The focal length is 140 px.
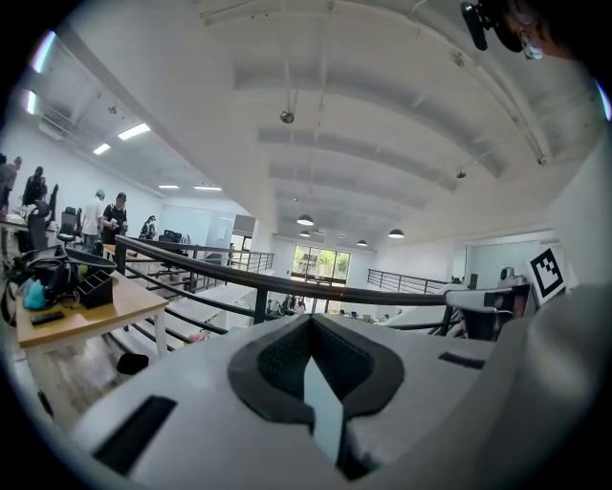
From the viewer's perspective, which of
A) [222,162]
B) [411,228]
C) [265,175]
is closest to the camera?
[222,162]

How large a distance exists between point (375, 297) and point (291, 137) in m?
3.578

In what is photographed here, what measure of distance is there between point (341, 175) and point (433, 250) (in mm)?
4243

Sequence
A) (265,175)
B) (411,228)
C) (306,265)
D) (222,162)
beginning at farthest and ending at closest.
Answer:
(306,265), (411,228), (265,175), (222,162)

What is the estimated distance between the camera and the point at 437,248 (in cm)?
414.8

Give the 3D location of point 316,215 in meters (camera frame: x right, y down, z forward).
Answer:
(0.458, -1.356, 6.958)

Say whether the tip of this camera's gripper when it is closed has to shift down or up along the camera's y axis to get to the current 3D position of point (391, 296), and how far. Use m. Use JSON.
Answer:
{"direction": "down", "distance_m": 0.278}

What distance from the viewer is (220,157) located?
6.916ft

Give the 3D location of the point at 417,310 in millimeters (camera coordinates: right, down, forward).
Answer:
(2220, 1355, 2373)

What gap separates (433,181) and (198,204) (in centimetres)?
827.8

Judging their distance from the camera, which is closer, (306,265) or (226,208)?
(226,208)

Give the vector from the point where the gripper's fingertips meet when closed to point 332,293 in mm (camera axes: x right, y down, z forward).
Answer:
(132, 228, 682)

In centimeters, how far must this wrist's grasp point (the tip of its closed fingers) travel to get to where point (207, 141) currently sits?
268.4

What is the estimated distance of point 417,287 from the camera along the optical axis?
4642 mm

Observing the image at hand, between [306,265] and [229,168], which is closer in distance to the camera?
[229,168]

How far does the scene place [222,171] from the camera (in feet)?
7.592

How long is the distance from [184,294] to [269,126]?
3.625 meters

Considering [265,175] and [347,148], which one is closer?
[347,148]

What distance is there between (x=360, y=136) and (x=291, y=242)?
579.7 cm

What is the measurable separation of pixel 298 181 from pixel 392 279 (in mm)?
5886

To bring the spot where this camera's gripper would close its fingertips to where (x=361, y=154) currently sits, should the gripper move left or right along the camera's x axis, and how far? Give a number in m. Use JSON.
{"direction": "right", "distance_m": 1.307}

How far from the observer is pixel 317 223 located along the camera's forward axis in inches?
284.37

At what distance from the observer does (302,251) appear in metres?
7.556

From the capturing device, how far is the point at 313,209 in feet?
21.380

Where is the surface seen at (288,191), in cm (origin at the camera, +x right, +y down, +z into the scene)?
(-76.7, -207.1, 558.3)

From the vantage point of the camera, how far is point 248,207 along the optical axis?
3.934m

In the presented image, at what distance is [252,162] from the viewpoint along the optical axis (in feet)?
10.949
